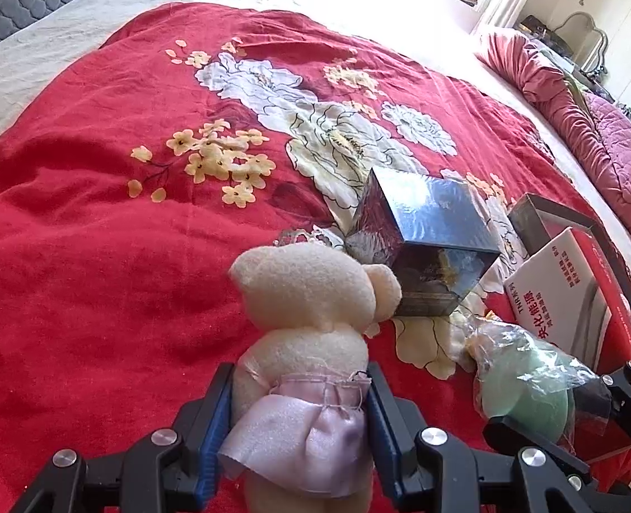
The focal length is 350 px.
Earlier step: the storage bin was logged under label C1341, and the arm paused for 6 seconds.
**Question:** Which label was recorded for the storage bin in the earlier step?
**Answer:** Label C1341

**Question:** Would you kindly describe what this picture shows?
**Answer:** A black gripper holds a cream teddy bear in a pale pink skirt above a red floral bedspread, with several boxes and a pale green item in clear plastic lying to the right.

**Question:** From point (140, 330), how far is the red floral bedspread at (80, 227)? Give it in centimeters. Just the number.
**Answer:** 7.8

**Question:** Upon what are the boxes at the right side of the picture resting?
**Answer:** On the red floral bedspread

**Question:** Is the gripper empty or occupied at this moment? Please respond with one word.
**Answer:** Occupied

